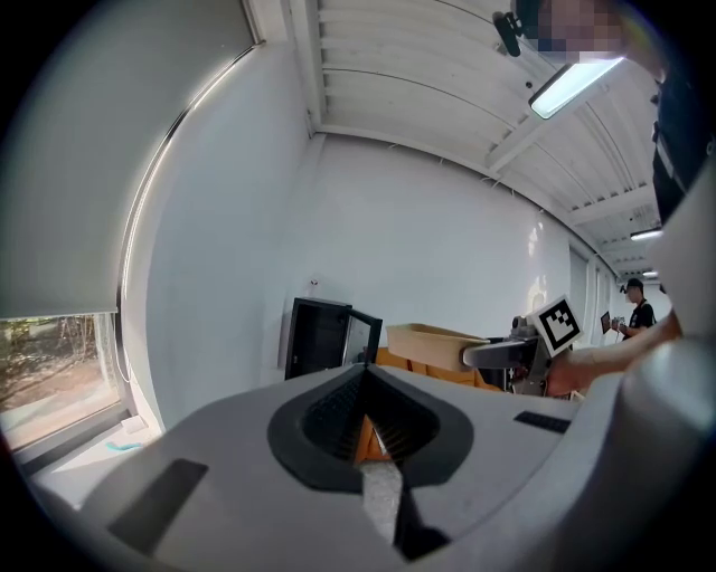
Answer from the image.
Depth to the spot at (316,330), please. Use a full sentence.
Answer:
From the lens, the spot at (316,330) is about 4.4 feet away.
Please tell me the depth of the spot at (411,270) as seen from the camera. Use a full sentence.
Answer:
Judging by eye, the spot at (411,270) is 4.9 feet from the camera.
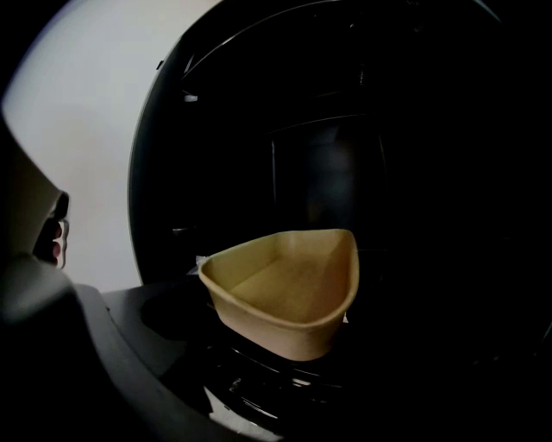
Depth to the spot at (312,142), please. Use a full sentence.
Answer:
From the lens, the spot at (312,142) is about 1.0 feet away.
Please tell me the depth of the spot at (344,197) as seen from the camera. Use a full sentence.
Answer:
Judging by eye, the spot at (344,197) is 1.0 feet from the camera.
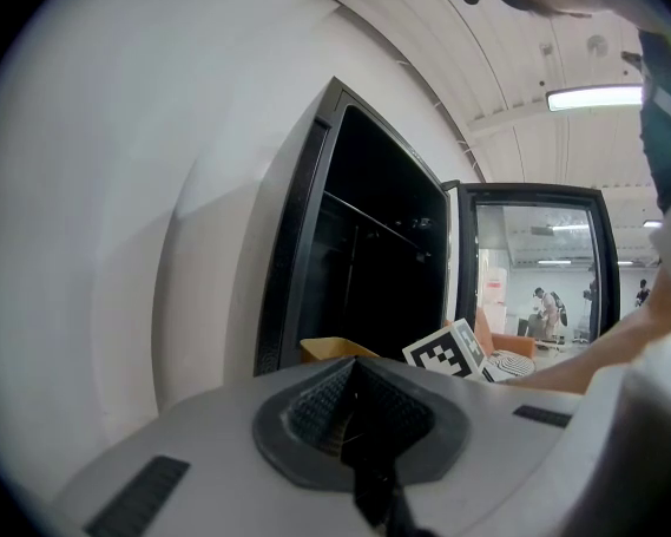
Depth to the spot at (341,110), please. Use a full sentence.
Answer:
From the lens, the spot at (341,110) is about 0.6 feet away.
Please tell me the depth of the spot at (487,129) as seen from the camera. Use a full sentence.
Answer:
Judging by eye, the spot at (487,129) is 4.3 feet from the camera.
